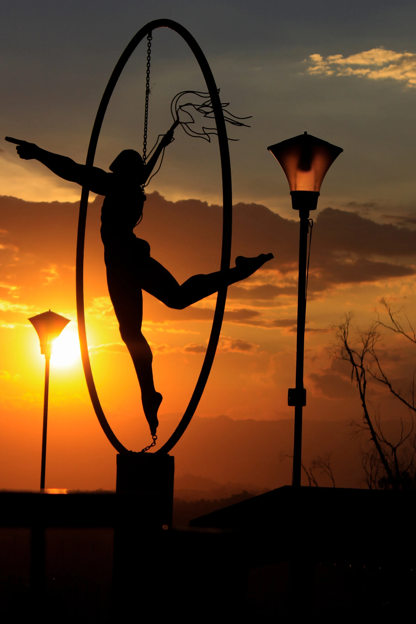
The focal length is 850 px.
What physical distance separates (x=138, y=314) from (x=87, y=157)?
193cm

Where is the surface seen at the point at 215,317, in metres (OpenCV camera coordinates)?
(0.09, 0.06, 9.08)

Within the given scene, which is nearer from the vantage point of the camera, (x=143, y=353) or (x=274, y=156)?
(x=143, y=353)

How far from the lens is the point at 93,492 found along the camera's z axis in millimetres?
2791

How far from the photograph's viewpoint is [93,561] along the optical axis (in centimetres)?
971

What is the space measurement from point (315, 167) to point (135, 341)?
3381mm

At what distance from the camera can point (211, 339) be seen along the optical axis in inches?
360

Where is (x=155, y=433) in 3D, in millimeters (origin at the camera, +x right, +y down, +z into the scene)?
(-556, 1278, 8955)

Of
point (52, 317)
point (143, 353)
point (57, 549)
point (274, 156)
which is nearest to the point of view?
point (143, 353)

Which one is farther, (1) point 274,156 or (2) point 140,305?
(1) point 274,156

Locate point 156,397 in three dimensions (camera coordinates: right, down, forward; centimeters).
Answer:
(-55, 91, 906)

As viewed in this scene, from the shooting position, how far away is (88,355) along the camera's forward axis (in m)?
9.48

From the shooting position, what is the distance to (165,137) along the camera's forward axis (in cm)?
950

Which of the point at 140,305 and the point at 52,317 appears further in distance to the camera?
the point at 52,317

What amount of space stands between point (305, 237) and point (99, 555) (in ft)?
14.8

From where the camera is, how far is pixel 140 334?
29.7ft

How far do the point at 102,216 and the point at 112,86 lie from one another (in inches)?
71.2

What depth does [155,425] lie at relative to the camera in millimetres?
8994

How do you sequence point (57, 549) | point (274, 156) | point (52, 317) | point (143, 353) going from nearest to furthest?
point (143, 353), point (274, 156), point (57, 549), point (52, 317)

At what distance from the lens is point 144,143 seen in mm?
9112

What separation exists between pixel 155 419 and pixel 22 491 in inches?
242

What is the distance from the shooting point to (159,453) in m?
8.62

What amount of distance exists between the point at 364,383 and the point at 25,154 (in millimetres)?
25173
